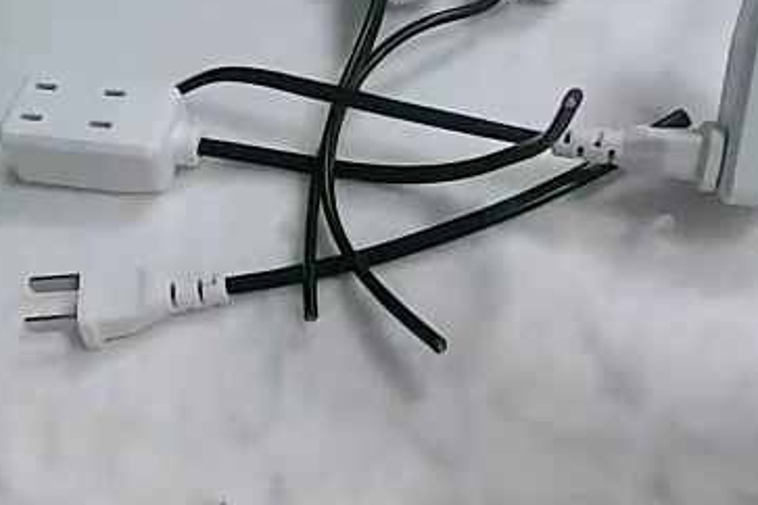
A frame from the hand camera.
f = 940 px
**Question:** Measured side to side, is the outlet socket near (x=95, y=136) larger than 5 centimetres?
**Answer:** no

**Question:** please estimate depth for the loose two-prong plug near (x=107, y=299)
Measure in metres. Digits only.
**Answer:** 0.239

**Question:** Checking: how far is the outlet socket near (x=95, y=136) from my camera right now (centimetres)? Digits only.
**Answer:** 26.0

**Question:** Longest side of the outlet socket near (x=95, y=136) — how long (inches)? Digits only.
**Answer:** 2.2

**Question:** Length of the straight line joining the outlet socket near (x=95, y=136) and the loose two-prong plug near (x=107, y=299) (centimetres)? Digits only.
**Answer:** 5.1

